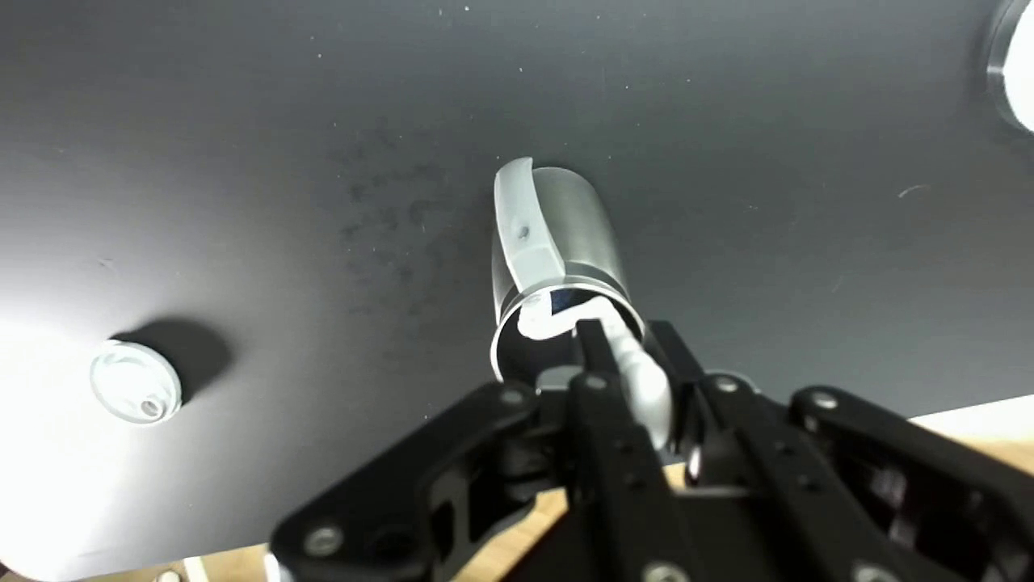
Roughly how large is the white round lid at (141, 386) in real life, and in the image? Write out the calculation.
Actual size ≈ 9.0 cm
Edge pixels: (91, 361), (179, 405)
Apparent size = √((179 − 91)² + (405 − 361)²) = 98 px
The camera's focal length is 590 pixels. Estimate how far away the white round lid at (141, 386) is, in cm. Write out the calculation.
Distance from the camera = focal length × actual size / apparent size = 590 × 9.0 / 98 = 54.2 cm
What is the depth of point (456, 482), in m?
0.10
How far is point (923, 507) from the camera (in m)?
0.10
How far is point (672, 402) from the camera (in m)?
0.14
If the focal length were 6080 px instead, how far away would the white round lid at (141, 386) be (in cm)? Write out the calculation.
Distance from the camera = focal length × actual size / apparent size = 6080 × 9.0 / 98 = 558.4 cm
